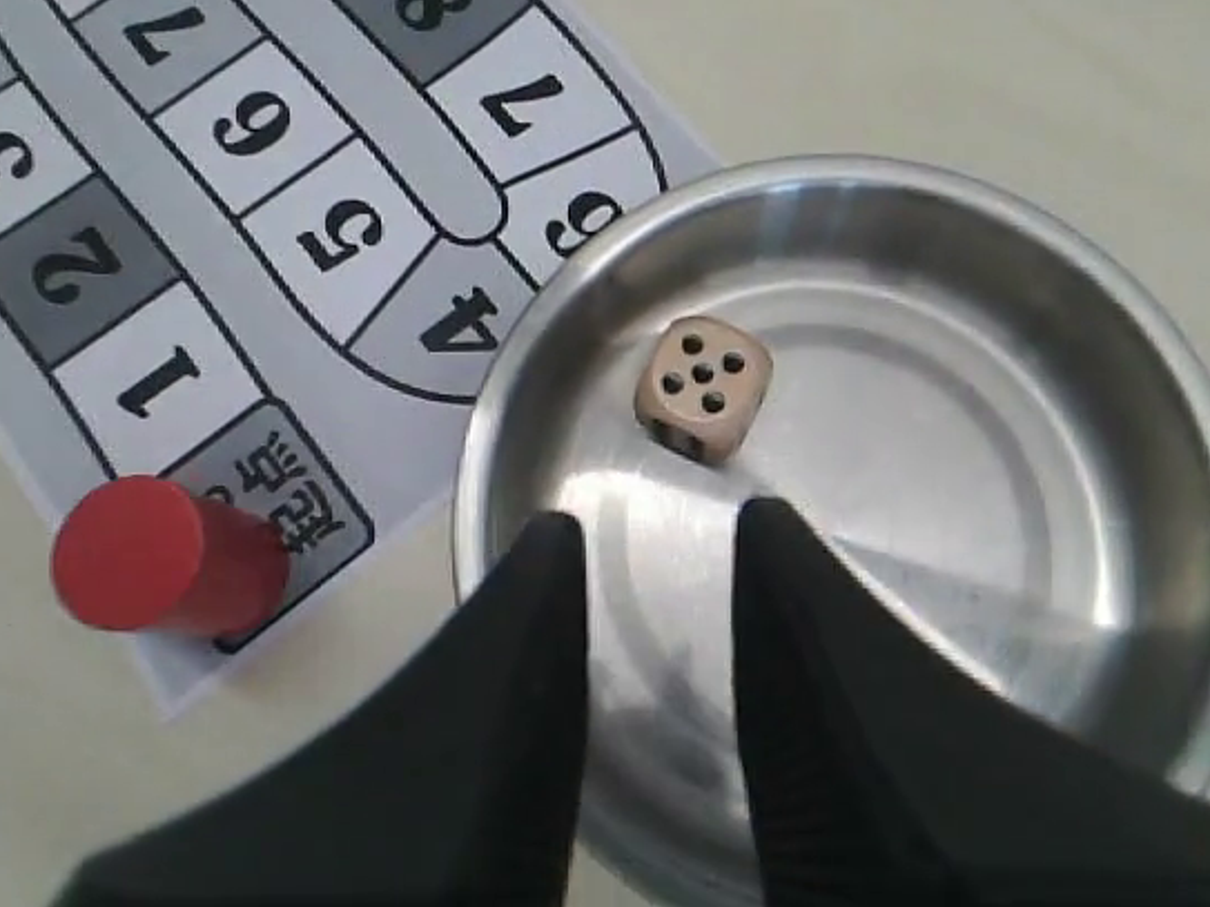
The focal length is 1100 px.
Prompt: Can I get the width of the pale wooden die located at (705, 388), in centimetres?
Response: roughly 2.9cm

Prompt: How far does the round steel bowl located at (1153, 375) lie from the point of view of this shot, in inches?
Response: roughly 10.4in

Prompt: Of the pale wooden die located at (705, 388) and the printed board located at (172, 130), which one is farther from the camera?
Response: the printed board

